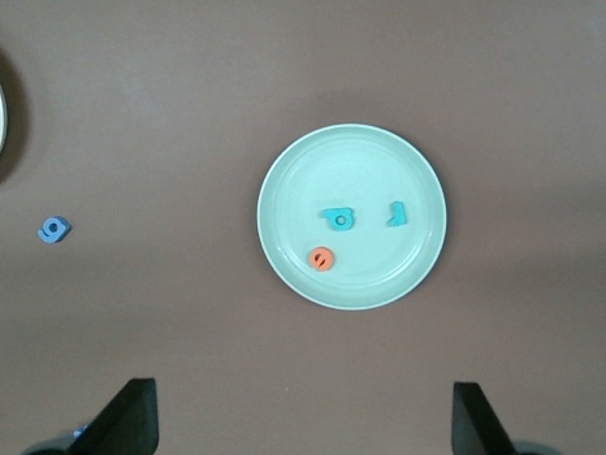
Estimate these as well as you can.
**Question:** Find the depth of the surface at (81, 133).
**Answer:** approximately 58 cm

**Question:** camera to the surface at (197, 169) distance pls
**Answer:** approximately 57 cm

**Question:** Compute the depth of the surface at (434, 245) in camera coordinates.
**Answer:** approximately 52 cm

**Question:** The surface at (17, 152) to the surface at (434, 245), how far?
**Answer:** approximately 48 cm

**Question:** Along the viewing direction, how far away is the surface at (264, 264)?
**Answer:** approximately 58 cm

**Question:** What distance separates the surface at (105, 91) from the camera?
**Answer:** approximately 56 cm

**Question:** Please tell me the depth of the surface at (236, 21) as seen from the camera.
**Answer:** approximately 52 cm

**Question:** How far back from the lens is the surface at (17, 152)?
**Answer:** approximately 59 cm

